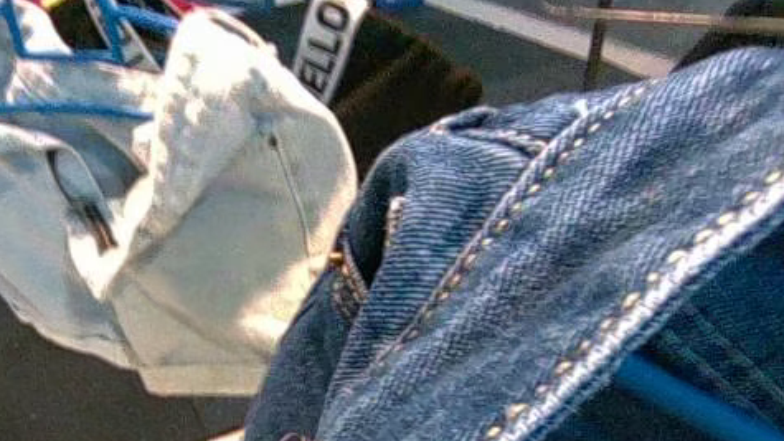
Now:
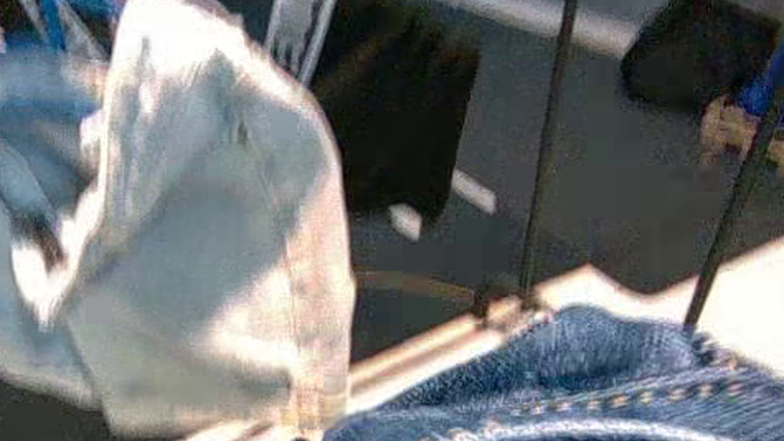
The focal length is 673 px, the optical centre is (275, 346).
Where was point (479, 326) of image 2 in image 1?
hidden
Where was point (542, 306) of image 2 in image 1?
hidden
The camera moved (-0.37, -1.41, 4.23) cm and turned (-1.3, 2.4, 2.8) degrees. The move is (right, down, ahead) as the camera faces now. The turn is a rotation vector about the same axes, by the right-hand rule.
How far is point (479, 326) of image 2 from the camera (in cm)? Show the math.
Same point in image 1: hidden, so can't triangulate
Estimated depth ≈ 125.2 cm
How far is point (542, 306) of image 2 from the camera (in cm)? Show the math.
Same point in image 1: hidden, so can't triangulate
Estimated depth ≈ 121.9 cm
